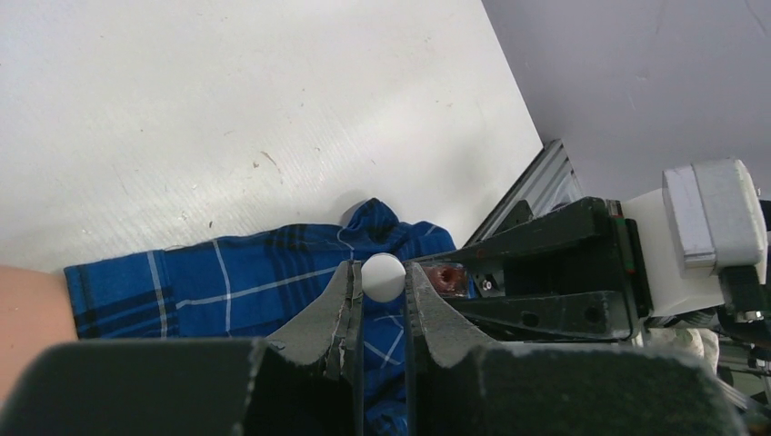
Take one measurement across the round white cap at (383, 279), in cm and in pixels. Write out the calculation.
Actual span ≈ 1.6 cm
Endpoints: (383, 252), (383, 302)
Apparent span = 302 − 252 = 50 px
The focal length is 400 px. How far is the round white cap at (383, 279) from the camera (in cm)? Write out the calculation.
Depth = focal length × actual span ÷ apparent span = 400 × 1.6 ÷ 50 = 12.8 cm
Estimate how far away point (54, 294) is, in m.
0.23
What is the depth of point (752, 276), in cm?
13.9
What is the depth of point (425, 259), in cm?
25.5
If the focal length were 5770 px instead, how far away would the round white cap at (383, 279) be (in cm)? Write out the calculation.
Depth = focal length × actual span ÷ apparent span = 5770 × 1.6 ÷ 50 = 184.6 cm
